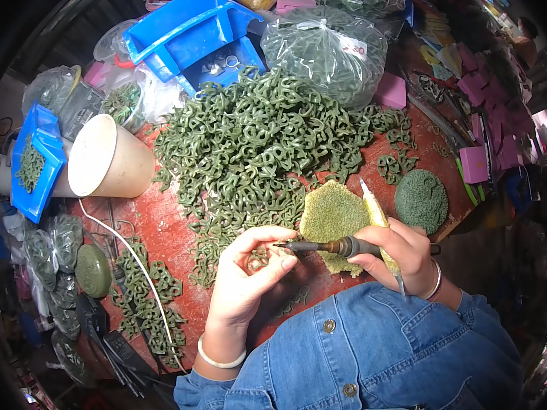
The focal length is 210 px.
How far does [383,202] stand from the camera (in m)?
0.293

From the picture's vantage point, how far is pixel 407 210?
0.887ft

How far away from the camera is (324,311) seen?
8.84 inches

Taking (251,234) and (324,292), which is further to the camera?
(324,292)

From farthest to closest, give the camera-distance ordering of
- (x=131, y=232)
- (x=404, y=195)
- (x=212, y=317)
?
(x=131, y=232), (x=404, y=195), (x=212, y=317)

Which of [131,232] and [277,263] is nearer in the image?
[277,263]

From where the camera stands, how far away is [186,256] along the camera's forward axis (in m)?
0.300

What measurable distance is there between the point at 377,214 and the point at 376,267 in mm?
59

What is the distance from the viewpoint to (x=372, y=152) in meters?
0.301

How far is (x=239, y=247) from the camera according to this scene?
0.225 m

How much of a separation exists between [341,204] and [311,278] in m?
0.116

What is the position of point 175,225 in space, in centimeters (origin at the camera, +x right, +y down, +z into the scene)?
(-15.4, 3.1, 30.4)

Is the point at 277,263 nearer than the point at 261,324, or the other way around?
the point at 277,263

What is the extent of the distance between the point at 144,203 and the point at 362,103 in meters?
0.385

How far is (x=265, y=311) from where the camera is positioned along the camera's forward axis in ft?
0.940

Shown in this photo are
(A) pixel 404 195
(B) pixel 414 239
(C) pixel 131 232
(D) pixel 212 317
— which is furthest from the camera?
(C) pixel 131 232

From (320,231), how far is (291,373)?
171mm

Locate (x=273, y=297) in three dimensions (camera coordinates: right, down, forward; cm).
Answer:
(-0.1, 13.6, 28.8)

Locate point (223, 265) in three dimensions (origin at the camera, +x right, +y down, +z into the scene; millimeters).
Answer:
(-56, 67, 225)

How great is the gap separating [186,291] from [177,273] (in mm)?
32

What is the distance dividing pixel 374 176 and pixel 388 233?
0.138m

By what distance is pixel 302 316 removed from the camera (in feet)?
0.795

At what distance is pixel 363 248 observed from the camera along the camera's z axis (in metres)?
0.206
